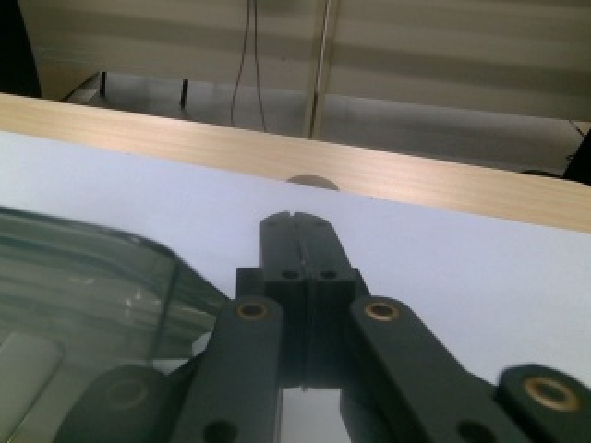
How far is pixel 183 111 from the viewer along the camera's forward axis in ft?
5.509

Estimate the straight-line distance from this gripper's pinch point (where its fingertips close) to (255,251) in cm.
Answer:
14.7

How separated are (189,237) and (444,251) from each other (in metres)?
0.168

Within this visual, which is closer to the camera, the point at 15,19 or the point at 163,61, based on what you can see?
the point at 15,19

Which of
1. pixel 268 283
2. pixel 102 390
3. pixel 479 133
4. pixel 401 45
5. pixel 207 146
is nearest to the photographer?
pixel 102 390

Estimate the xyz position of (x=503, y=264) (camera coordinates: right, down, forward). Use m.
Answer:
(0.132, 0.028, 0.270)

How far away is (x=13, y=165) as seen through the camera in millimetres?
300

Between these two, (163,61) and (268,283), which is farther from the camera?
(163,61)

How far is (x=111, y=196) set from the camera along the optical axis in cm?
28.3

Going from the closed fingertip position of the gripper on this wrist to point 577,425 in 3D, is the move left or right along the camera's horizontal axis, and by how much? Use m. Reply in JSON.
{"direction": "right", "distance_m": 0.035}

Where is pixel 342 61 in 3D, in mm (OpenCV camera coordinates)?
(154, -535, 1362)

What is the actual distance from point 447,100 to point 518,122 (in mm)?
634

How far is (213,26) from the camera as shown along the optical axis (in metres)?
1.308

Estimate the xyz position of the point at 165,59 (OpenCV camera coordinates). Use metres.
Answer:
(-0.467, -0.580, 1.395)

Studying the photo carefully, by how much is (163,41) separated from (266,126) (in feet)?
1.583

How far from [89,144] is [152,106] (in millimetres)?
1466

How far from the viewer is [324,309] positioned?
0.079m

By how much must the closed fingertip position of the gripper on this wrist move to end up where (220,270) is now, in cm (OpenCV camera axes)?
(-4.4, 2.4, 13.0)

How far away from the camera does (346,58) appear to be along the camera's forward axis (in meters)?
1.352

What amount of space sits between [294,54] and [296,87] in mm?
116

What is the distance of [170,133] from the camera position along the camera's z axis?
1.293 ft

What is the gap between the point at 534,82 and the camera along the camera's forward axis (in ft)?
4.499

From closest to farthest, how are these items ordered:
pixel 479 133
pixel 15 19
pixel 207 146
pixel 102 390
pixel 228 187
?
1. pixel 102 390
2. pixel 228 187
3. pixel 207 146
4. pixel 15 19
5. pixel 479 133

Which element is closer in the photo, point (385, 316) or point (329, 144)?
point (385, 316)

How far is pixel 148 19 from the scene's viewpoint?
130.6 centimetres

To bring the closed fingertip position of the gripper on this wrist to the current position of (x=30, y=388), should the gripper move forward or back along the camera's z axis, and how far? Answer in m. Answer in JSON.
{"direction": "forward", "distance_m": 0.052}

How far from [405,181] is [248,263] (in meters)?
0.182
